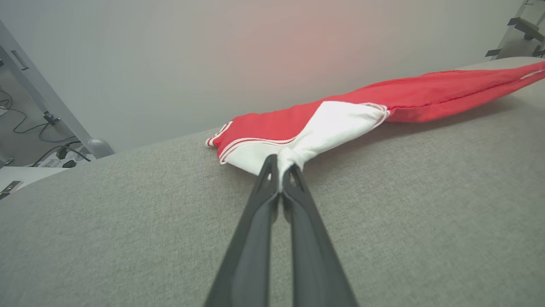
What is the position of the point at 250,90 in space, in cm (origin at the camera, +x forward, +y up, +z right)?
(46.5, 13.0, -4.7)

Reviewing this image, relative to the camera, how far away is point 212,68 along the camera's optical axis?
0.41m

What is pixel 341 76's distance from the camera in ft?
1.66

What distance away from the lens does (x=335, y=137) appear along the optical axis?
17.5cm

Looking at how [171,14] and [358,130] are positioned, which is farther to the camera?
[171,14]

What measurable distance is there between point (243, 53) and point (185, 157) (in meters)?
0.27

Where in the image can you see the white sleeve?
(336, 124)

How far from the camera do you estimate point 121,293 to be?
0.13 m

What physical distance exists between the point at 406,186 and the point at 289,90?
36.8cm

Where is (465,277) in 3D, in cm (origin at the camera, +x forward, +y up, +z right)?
(12.3, -8.1, 12.2)

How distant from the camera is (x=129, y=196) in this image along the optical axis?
0.625 ft

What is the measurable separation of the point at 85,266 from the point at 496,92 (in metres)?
0.42

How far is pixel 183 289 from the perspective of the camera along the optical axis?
0.427 feet

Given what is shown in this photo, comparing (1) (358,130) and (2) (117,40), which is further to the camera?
(2) (117,40)

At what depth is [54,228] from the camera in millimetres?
171

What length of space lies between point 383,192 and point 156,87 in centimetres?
42.7

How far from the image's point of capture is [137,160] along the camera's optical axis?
9.06 inches

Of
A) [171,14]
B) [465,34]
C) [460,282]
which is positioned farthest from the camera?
[465,34]
